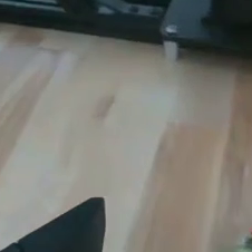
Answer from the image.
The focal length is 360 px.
Between point (249, 223) and point (48, 34), what's the distance? (Unit: centimeters) Reply in plain English.

Roughly 23.5 centimeters in a straight line.

Need depth of point (48, 34) from the camera. (Unit: centimeters) Reply in plain English.

That's 32.9 centimeters.

Measure how far point (64, 152) and point (91, 123) are from each other. (Unit: centimeters) Reply in plain English.

Approximately 2.9 centimeters.

What depth does the camera see point (91, 123) at? (Unit: centimeters) Reply in plain English.

Roughly 24.7 centimeters from the viewpoint.

Give the 3D distance separating point (153, 30) and point (114, 87). (Unit: centimeters) Reply in plain English.

Best guess: 7.0 centimeters.

Estimate the camera's range to point (247, 243). (Unit: centimeters) Reply in plain English.

The depth is 16.5 centimeters.

